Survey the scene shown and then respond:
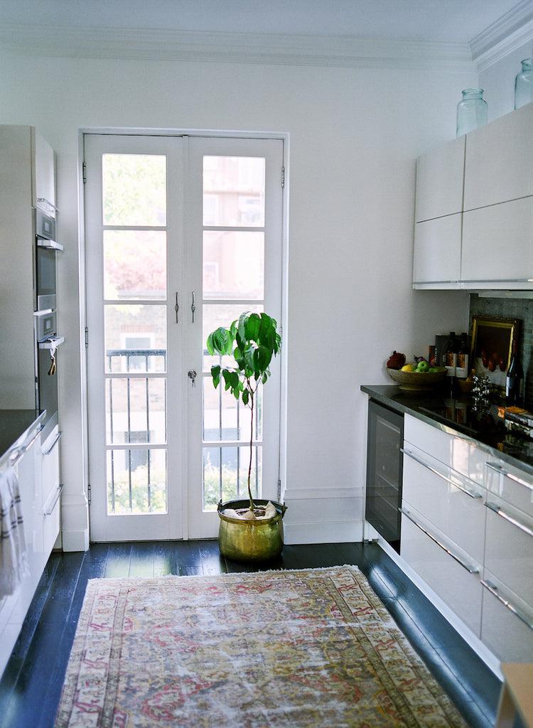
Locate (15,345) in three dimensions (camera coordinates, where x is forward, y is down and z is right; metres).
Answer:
(3.02, -0.08, -1.14)

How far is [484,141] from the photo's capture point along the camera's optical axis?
2.98 metres

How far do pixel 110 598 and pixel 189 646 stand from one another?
0.58 m

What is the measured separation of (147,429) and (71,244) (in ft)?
3.58

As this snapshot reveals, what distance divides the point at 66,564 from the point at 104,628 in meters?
0.77

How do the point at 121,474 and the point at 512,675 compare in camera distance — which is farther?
the point at 121,474

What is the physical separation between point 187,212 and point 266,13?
106 cm

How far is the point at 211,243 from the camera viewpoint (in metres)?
3.69

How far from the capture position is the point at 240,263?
3.72 m

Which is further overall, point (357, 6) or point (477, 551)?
point (357, 6)

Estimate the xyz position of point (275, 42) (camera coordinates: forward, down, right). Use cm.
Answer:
(346, -167, 5)

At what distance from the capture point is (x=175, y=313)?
369cm

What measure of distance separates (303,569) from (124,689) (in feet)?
4.22

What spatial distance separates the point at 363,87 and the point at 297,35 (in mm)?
453

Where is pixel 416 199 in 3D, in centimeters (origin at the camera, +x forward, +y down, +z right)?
(372, -92, 83)

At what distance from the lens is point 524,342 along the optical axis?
325cm

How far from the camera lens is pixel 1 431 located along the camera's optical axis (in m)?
2.61

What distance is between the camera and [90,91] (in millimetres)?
3439

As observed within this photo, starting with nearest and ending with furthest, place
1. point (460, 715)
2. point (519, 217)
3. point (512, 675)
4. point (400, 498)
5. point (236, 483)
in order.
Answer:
point (512, 675) → point (460, 715) → point (519, 217) → point (400, 498) → point (236, 483)

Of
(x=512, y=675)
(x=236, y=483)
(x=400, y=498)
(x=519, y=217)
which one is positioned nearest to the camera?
(x=512, y=675)

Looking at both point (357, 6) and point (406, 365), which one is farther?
point (406, 365)

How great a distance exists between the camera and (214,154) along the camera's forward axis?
12.0ft

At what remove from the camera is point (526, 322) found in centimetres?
324
